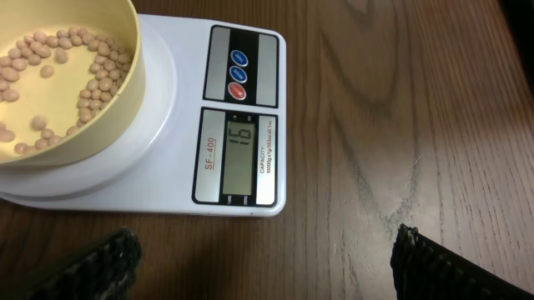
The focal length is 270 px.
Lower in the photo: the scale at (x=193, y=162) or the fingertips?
the fingertips
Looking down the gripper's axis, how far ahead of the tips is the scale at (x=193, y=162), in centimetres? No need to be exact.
9 cm
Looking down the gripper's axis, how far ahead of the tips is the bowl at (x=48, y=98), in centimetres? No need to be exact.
9 cm
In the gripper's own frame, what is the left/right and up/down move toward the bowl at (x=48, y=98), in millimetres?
left by 134 mm and up by 28 mm
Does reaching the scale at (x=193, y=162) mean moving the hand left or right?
left
